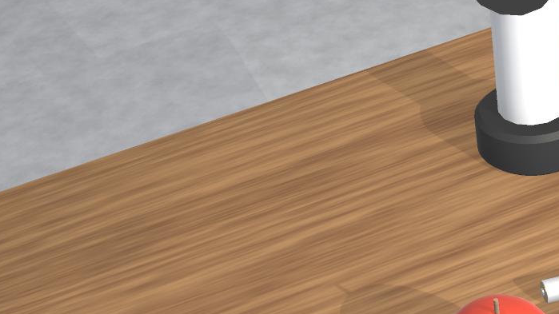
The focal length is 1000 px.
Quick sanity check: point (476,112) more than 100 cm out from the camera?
no

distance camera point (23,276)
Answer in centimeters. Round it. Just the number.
74

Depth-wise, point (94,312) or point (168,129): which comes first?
point (94,312)

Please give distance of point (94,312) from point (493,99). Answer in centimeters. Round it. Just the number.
33

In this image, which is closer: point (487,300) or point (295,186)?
point (487,300)

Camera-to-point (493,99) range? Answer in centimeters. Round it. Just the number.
75

